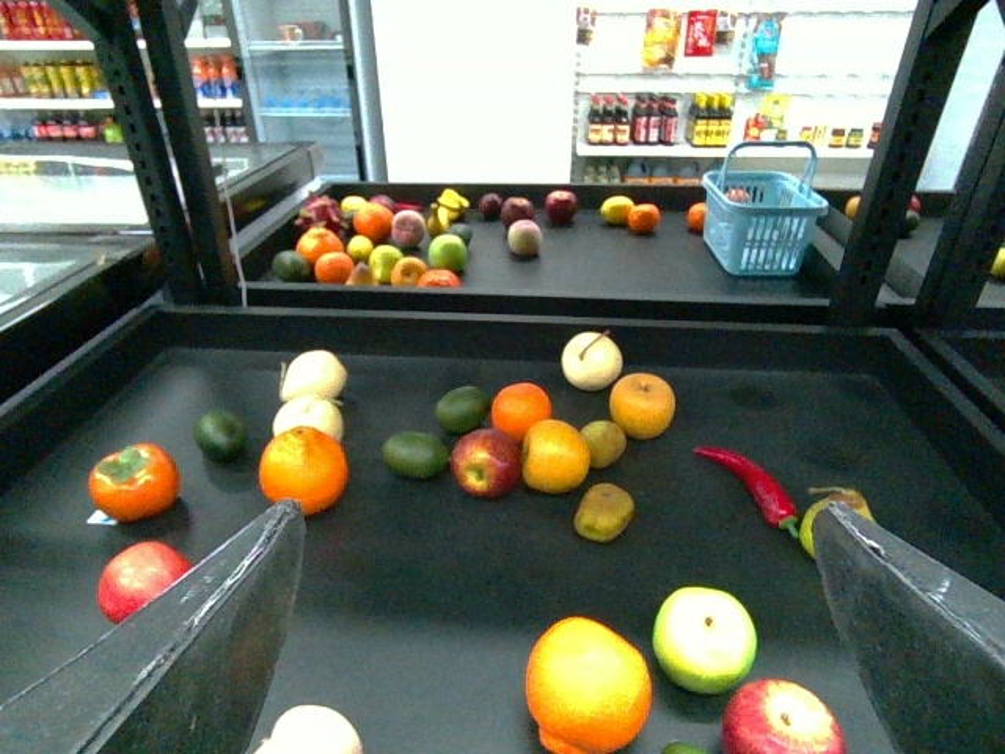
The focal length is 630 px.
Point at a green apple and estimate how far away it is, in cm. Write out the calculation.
Location: (705, 638)
Edge pixels: (705, 586), (705, 695)
Span in the image = 695 - 586 = 109 px
Physical span ≈ 8.5 cm
Distance = focal length × physical span / span in the image = 630 × 8.5 / 109 = 49.1 cm
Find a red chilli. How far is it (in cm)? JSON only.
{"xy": [751, 484], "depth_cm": 73.6}
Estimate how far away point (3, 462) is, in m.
0.76
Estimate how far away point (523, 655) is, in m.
0.56
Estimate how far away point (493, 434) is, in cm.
73.7
